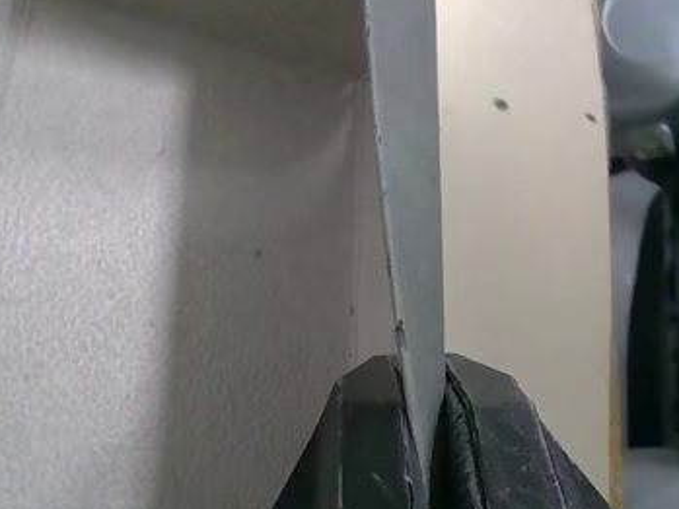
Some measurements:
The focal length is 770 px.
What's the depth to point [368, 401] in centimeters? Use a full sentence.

Point [368, 401] sits 7.6 cm from the camera.

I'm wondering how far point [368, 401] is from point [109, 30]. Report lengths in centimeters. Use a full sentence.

Going straight from point [109, 30] to point [368, 401] covers 7.9 cm.

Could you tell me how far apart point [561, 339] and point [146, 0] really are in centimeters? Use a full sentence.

Between point [561, 339] and point [146, 0], the distance is 9.1 cm.

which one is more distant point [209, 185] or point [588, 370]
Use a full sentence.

Checking point [209, 185] against point [588, 370], the farther from the camera turns out to be point [588, 370].

